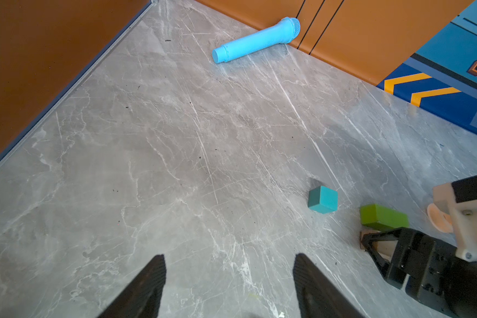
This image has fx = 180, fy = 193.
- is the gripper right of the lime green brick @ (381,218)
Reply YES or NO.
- NO
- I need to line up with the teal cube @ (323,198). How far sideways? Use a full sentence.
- The arm's lateral step to align the jaws with the teal cube @ (323,198) is 14.5 cm right.
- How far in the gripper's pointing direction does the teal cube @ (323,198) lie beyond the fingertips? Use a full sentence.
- For the fingertips to be even with the teal cube @ (323,198), the arm must advance 16.3 cm.
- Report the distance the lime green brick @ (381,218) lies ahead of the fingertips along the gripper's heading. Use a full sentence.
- The approach-axis offset between the TCP and the lime green brick @ (381,218) is 15.5 cm.
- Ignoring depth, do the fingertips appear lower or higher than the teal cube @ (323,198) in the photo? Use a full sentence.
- The fingertips are lower in the photo.
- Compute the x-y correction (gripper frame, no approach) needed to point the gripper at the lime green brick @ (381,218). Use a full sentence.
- The in-plane displacement from the gripper axis to the lime green brick @ (381,218) amounts to 24.1 cm right and 11.8 cm down.
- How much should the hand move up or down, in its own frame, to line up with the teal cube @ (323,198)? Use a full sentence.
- The up/down offset of the teal cube @ (323,198) from the tool axis, in gripper coordinates, is 8.6 cm down.
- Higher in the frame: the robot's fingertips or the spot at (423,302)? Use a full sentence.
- The robot's fingertips are higher in the frame.
